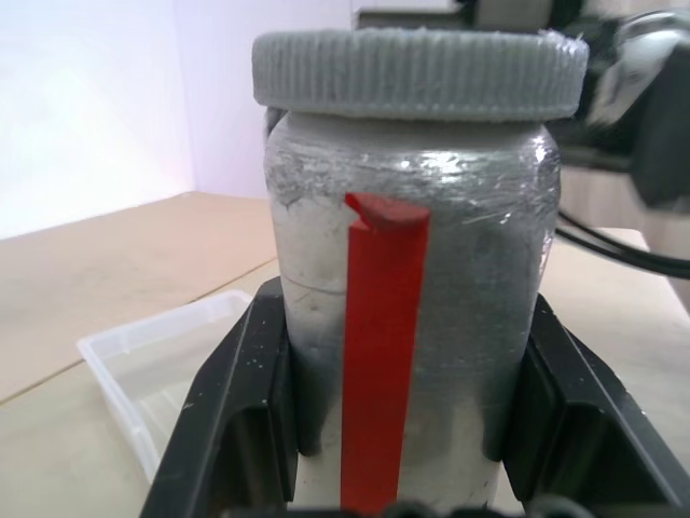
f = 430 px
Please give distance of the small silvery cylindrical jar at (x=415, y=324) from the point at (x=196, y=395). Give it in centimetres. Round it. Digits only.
3
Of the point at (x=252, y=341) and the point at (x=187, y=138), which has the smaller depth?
point at (x=252, y=341)
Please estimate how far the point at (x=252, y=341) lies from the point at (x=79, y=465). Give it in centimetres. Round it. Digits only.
19
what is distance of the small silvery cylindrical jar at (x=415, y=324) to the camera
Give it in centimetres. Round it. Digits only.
6
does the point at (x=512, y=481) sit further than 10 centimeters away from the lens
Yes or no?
no
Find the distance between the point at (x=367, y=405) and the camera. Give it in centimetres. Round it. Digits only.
6
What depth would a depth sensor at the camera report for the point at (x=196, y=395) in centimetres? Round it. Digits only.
6
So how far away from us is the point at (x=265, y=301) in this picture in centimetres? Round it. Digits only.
8
